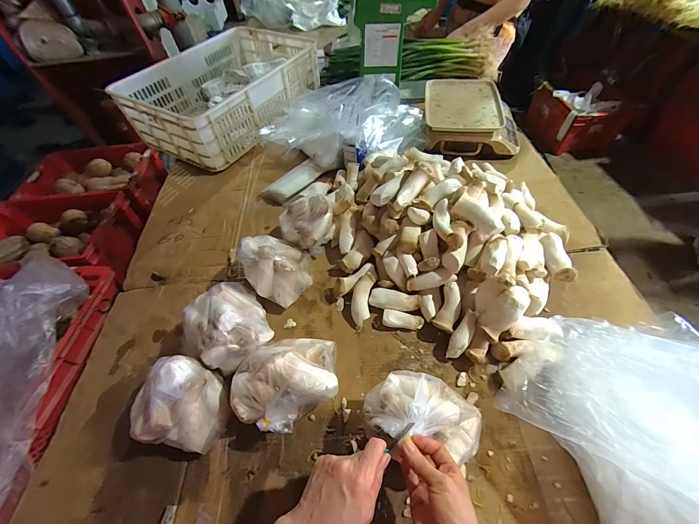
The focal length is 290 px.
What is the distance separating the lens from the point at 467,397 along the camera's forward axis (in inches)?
19.46

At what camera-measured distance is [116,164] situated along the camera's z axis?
169.3 cm

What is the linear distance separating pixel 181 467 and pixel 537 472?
1.757 feet

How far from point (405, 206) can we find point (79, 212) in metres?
1.559

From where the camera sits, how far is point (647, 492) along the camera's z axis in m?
0.341

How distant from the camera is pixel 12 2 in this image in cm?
151.2

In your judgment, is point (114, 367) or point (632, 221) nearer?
point (114, 367)

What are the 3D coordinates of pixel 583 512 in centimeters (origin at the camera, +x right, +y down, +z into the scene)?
(31.7, 33.8, 39.9)

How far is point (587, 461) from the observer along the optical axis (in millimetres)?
381

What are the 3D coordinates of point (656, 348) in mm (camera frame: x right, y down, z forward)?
(394, 111, 378)

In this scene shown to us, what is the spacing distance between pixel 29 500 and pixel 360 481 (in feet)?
1.757

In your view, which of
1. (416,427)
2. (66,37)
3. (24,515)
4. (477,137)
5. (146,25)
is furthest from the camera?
(146,25)

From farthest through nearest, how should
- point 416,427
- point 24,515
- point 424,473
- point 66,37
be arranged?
1. point 66,37
2. point 24,515
3. point 416,427
4. point 424,473

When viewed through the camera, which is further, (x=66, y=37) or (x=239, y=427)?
(x=66, y=37)

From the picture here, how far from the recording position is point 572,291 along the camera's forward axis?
58.9cm

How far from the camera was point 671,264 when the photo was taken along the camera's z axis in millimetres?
1497

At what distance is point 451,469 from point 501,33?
5.356 ft

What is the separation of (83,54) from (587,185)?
293.6 cm

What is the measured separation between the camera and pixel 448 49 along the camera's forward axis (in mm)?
1101

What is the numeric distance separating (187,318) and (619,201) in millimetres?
2220

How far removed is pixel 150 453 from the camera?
1.539ft

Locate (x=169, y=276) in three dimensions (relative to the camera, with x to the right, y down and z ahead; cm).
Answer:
(-41.5, 3.3, 67.9)
